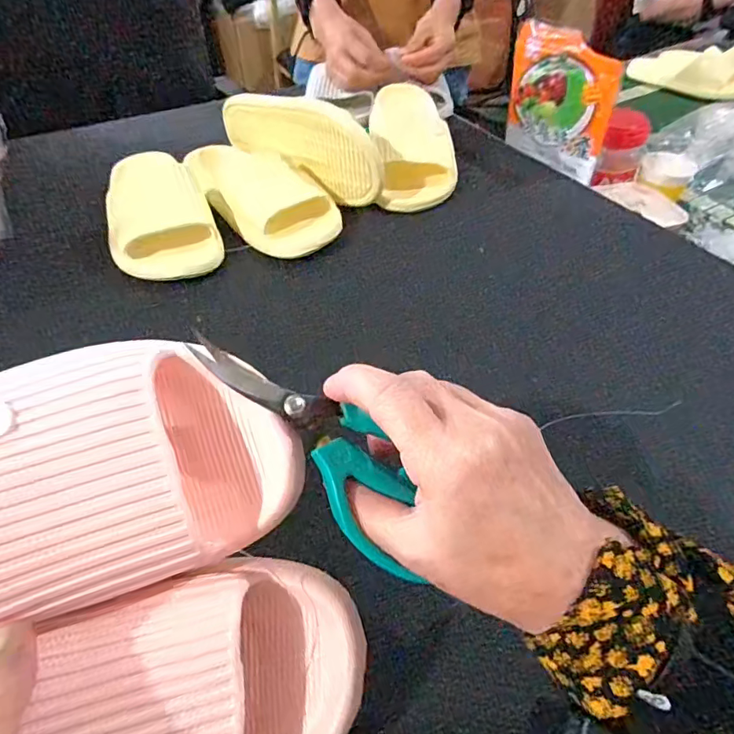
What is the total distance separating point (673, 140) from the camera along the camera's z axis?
0.877 m

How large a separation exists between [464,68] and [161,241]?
0.803 metres

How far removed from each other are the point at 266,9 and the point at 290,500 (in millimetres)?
2527

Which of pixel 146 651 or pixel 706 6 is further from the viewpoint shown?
pixel 706 6

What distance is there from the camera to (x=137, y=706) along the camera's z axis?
188mm

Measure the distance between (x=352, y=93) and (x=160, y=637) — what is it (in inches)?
28.94

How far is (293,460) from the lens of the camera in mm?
228

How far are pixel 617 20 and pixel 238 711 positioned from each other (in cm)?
222.4

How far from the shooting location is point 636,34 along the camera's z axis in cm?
171.2

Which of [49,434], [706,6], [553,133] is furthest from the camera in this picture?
[706,6]

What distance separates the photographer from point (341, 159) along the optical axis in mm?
551

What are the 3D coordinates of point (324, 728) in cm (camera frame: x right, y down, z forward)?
(-1.8, 15.3, 21.8)

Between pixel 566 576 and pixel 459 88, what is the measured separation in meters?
1.063

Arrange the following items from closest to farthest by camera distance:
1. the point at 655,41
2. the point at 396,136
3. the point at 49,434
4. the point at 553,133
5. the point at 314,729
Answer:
the point at 49,434 → the point at 314,729 → the point at 396,136 → the point at 553,133 → the point at 655,41

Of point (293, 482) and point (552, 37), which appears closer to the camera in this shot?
point (293, 482)

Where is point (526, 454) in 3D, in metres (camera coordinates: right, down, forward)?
(0.065, 0.036, 0.209)

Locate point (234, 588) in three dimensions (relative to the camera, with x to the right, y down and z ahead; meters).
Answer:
(-0.055, 0.092, 0.214)

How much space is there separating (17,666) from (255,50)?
255.0 cm

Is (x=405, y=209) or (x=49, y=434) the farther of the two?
(x=405, y=209)

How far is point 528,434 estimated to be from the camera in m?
0.216

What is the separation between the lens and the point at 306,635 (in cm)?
23.2

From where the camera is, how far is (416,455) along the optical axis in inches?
7.73

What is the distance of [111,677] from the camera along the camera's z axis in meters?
0.185
